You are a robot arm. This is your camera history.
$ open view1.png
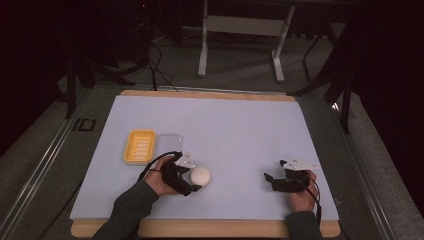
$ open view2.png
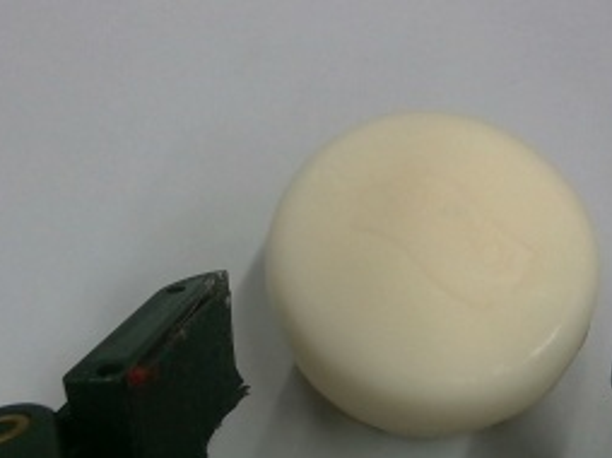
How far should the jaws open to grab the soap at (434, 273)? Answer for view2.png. That'd be about 0.062 m.
